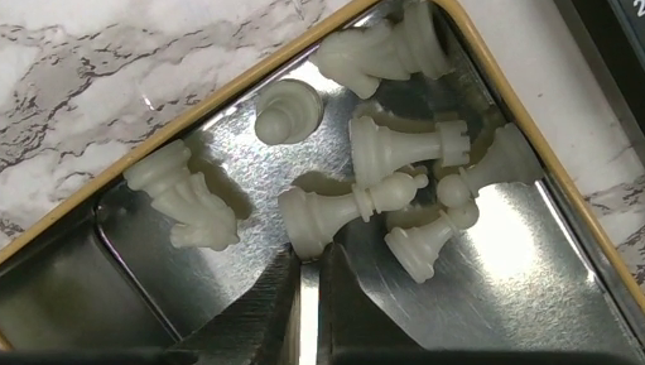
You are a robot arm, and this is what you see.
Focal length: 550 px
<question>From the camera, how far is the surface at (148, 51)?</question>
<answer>14.6 centimeters</answer>
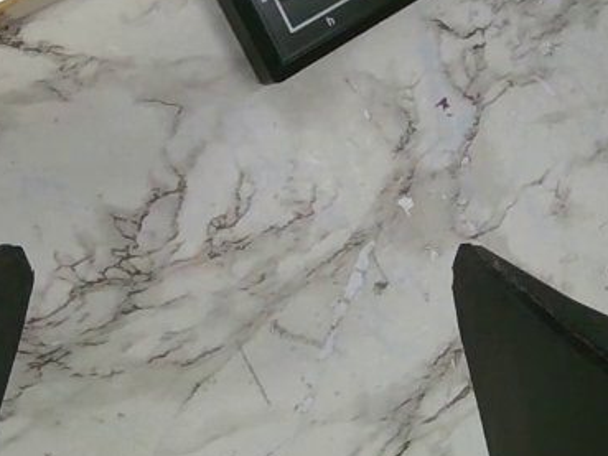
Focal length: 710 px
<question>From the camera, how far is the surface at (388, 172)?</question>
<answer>30.7 centimeters</answer>
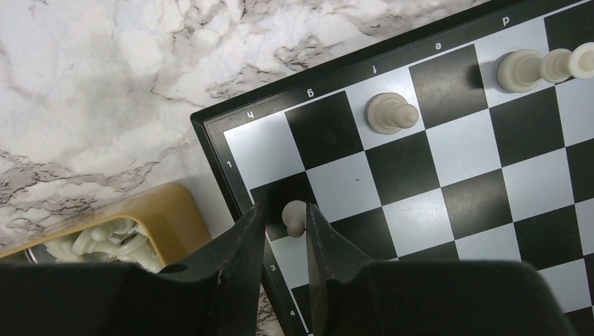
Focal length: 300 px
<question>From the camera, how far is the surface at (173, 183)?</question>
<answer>17.8 centimeters</answer>
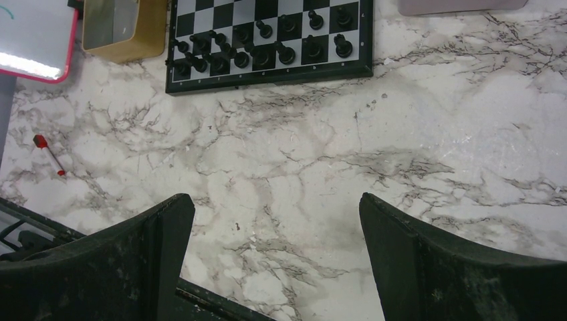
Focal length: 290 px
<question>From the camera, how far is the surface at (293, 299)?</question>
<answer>33.2 centimeters</answer>
